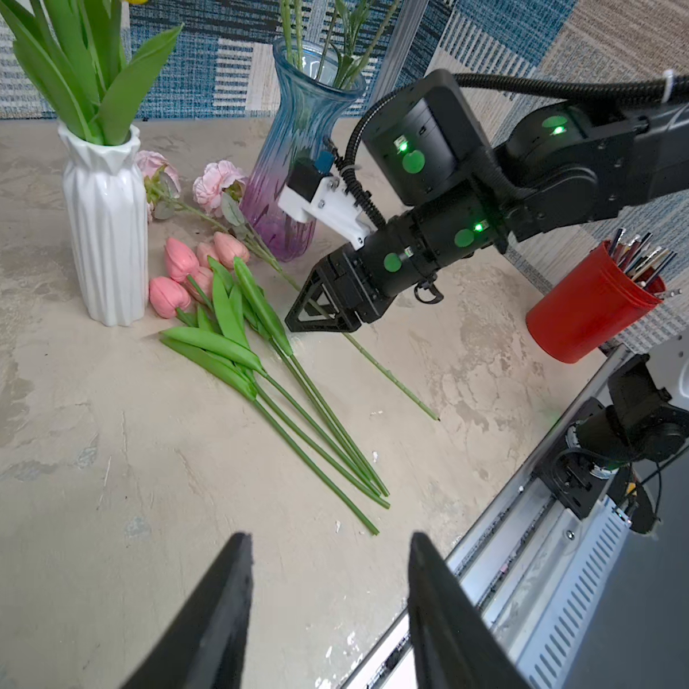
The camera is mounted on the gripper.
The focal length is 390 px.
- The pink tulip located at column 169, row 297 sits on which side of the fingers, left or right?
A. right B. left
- B.
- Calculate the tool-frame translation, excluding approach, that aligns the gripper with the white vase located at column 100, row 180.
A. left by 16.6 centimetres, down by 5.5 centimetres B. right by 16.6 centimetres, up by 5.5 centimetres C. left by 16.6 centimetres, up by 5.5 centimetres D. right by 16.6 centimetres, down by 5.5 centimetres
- C.
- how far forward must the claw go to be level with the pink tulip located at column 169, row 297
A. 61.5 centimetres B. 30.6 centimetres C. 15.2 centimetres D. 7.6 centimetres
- B.
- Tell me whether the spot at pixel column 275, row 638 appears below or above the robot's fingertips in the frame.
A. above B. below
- B.
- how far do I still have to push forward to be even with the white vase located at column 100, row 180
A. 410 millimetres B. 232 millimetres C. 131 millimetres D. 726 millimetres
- B.
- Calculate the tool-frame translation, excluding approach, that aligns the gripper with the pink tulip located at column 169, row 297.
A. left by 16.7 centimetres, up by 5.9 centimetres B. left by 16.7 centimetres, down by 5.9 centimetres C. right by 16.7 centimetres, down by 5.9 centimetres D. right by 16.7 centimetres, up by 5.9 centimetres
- B.
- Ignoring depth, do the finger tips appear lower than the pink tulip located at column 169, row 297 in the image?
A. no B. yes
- B.
